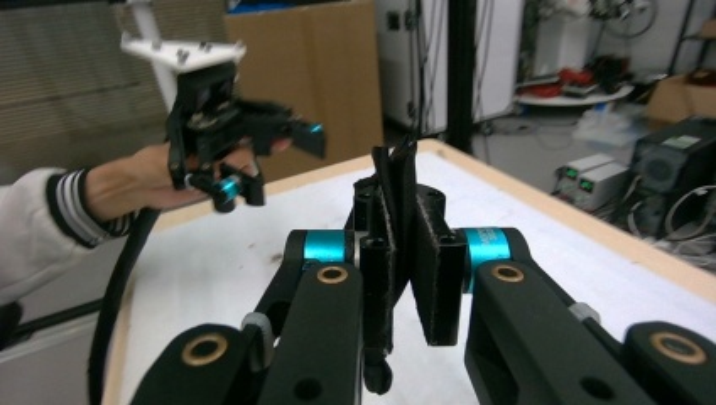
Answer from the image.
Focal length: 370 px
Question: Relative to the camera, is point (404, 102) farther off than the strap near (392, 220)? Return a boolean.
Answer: true

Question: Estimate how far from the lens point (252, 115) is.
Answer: Looks like 0.33 meters.

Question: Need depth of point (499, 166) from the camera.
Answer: Close to 2.07 meters.

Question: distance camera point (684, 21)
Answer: About 2.41 meters.

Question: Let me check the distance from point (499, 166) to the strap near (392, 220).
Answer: It comes to 2.13 meters.

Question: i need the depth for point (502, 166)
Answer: I'd estimate 2.06 meters.

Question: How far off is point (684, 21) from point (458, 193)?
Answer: They're about 2.98 meters apart.

